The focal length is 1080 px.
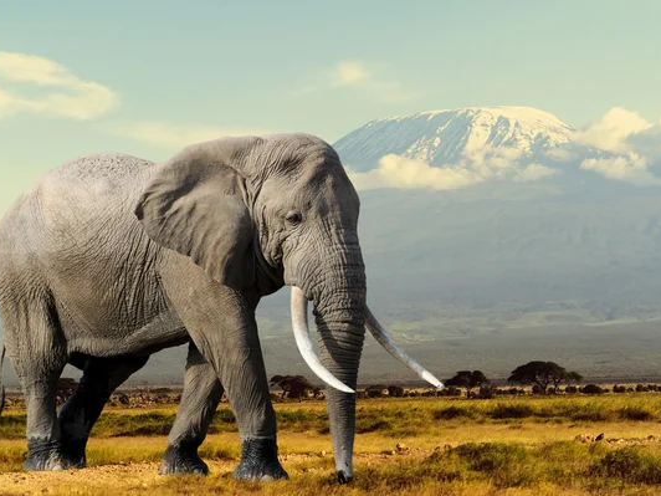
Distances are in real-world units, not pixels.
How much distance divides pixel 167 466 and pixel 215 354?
109 inches

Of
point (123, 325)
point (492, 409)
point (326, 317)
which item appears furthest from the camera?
point (492, 409)

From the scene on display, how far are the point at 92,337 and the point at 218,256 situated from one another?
3315 millimetres

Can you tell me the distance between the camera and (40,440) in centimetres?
1668

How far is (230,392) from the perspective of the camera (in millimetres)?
13748

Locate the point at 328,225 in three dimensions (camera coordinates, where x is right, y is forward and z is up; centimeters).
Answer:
(-2, 1288, 27)

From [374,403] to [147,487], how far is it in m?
44.5

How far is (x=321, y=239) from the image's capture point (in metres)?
12.8

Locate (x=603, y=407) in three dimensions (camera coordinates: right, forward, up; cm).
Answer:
(922, 3664, -537)

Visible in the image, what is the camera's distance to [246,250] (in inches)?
530

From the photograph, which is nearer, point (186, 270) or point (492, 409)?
point (186, 270)

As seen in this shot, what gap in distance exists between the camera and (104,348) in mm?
15607

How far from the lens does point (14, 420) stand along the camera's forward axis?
42.4 metres

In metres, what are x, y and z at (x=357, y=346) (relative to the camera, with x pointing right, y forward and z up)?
(0.32, 12.92, -1.17)

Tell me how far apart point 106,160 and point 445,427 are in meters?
21.6

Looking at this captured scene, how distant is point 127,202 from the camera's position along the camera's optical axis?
49.6 ft

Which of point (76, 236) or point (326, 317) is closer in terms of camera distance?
point (326, 317)

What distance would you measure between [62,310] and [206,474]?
324 cm

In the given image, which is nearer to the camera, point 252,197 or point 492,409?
point 252,197

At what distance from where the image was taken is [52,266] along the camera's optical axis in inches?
622

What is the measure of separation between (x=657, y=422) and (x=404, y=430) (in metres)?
8.33

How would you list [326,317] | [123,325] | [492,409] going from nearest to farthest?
[326,317] < [123,325] < [492,409]

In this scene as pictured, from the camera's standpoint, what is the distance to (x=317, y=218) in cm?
1291
